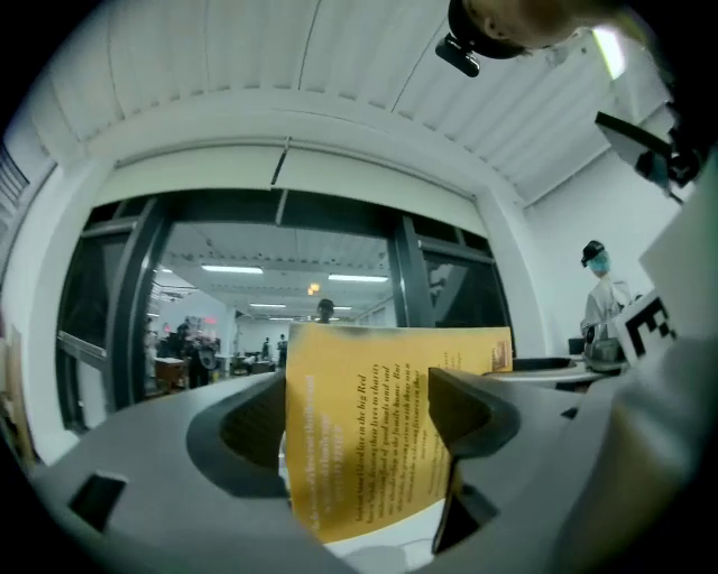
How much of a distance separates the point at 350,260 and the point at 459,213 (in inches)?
82.85

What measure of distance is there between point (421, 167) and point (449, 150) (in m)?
0.368

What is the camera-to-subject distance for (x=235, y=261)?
277.9 cm

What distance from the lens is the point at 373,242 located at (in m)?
2.542

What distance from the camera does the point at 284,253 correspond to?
2748 mm

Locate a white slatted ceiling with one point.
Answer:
[338,80]

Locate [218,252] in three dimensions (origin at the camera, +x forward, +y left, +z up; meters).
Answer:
(2.498, 2.536, 0.674)

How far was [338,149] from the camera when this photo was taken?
0.944 m

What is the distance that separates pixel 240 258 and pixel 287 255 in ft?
3.160

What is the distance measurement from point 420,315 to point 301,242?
7.253 ft

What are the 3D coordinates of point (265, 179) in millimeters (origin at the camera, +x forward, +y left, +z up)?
(777, 524, 618)

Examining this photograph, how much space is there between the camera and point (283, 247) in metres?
2.566

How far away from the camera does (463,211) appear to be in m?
1.251

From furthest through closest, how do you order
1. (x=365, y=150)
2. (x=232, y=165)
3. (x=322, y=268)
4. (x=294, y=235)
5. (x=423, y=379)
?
(x=322, y=268) > (x=294, y=235) > (x=365, y=150) > (x=232, y=165) > (x=423, y=379)

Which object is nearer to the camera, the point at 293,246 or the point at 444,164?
the point at 444,164

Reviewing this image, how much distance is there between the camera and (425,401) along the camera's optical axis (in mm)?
105

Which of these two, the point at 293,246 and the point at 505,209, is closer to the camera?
the point at 505,209

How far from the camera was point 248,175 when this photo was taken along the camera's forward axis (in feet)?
2.478
